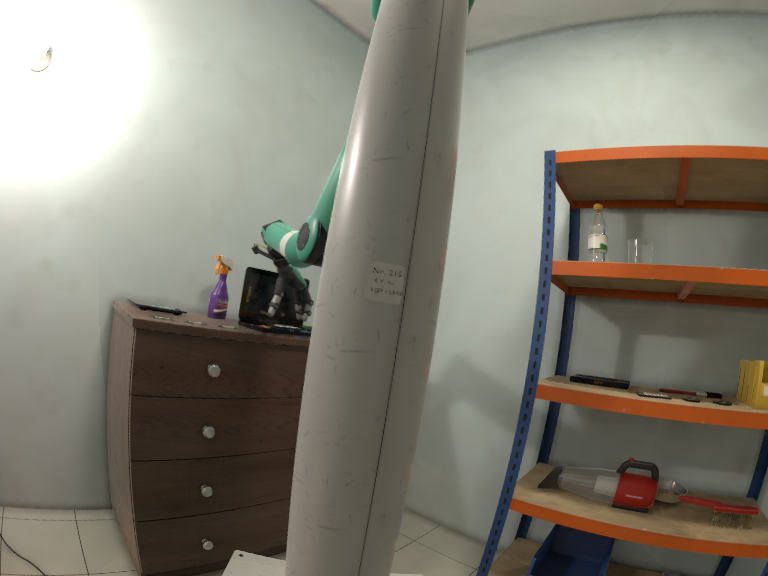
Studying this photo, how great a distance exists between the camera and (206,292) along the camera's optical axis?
1.278 meters

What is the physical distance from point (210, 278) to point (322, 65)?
47.07 inches

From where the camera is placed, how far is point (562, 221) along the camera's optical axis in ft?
4.350

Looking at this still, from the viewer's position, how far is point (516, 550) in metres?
1.067

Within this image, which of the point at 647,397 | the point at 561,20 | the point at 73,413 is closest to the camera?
the point at 647,397

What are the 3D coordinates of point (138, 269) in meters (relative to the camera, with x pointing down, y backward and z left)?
(-0.065, -1.069, 0.857)

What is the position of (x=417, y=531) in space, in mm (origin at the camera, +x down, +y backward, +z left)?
(1071, -1347, -147)

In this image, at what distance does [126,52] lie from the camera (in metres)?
0.899

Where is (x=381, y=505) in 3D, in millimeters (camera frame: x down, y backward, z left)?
(197, -289, 2)

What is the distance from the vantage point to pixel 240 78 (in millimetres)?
1283

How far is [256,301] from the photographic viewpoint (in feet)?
3.728

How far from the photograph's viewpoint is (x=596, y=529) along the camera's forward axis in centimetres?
70.8

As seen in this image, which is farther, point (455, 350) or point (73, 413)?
point (455, 350)

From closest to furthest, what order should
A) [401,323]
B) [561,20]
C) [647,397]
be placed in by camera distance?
[401,323] → [647,397] → [561,20]

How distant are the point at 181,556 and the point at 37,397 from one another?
2.294 ft

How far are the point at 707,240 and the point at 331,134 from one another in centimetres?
171.5

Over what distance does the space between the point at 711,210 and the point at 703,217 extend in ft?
0.151

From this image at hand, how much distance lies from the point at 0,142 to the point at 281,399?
1277mm

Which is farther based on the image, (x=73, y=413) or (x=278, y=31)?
(x=278, y=31)

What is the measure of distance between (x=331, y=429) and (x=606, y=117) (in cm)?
161.0

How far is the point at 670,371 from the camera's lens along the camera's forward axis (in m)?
0.963

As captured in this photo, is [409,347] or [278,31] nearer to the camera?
[409,347]

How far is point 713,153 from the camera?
654mm
